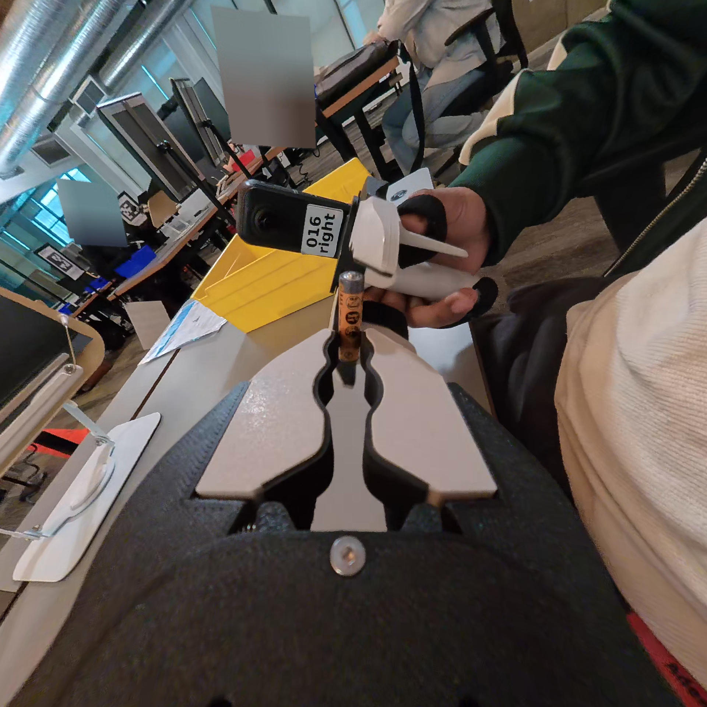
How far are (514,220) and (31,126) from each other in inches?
304.42

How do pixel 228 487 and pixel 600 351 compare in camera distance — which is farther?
pixel 600 351

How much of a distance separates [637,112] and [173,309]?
2.890 meters

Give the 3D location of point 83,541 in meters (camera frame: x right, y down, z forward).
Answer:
(-0.333, 0.231, 0.366)

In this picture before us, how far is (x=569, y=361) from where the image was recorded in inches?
8.83

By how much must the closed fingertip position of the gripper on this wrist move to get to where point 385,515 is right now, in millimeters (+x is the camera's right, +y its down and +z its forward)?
(24, 122, 62)

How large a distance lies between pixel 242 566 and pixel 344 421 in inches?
9.23

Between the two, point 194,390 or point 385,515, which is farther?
point 194,390

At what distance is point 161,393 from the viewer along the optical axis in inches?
21.43

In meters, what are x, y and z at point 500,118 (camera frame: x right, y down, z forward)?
(0.132, -0.212, 0.267)

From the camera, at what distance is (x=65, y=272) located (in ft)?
8.096

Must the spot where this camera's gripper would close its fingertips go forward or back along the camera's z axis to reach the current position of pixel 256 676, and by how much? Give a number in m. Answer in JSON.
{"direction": "back", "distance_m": 0.106}

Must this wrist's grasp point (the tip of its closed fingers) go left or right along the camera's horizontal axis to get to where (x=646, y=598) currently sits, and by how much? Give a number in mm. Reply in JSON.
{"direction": "right", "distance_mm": 147}

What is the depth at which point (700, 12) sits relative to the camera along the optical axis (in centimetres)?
20.5

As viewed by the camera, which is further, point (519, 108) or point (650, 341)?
point (519, 108)

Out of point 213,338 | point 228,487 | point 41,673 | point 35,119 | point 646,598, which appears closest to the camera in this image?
point 41,673

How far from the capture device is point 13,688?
0.914ft

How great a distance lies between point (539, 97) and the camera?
0.845ft

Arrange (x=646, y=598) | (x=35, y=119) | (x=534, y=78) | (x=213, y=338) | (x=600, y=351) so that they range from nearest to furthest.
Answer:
1. (x=646, y=598)
2. (x=600, y=351)
3. (x=534, y=78)
4. (x=213, y=338)
5. (x=35, y=119)

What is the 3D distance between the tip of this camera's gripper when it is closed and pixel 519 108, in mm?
290

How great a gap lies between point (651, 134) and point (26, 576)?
0.832 meters

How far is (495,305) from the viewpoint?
122.2 centimetres

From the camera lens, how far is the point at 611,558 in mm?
163

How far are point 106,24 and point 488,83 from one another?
5.377 m

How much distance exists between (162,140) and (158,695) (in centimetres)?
153.1

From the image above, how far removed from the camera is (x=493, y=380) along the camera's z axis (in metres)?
0.296

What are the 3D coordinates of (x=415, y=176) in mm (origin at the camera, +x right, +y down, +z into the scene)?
(120, -341, 573)
